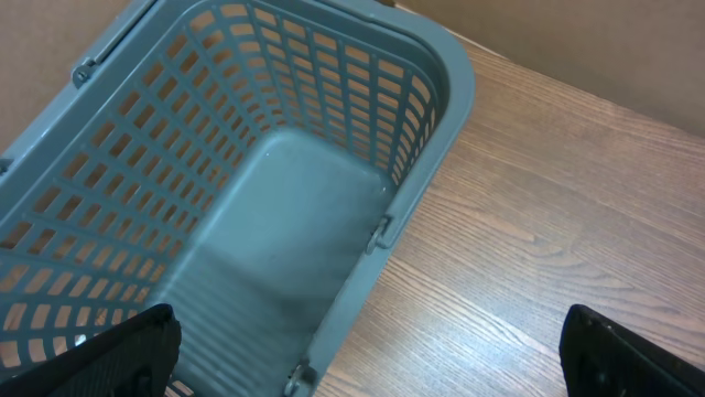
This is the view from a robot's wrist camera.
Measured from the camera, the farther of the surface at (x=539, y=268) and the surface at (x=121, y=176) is the surface at (x=539, y=268).
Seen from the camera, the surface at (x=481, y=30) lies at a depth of 587 millimetres.
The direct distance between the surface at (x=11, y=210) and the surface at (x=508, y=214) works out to 525 millimetres.
